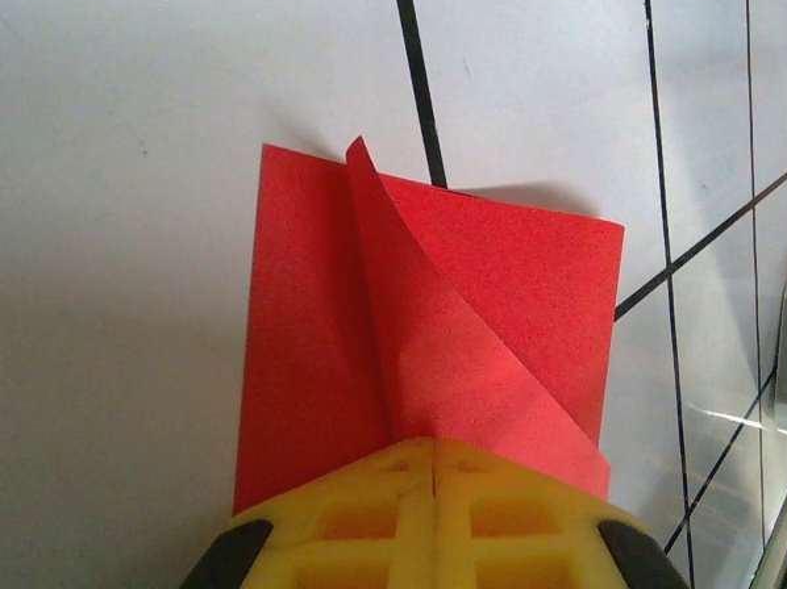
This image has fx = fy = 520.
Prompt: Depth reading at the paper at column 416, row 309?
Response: ~3.6 inches

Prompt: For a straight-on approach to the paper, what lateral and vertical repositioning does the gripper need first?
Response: left by 0.1 inches and up by 1.1 inches

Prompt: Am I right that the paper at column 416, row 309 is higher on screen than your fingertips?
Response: yes

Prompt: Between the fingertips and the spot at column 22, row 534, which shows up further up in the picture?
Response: the fingertips

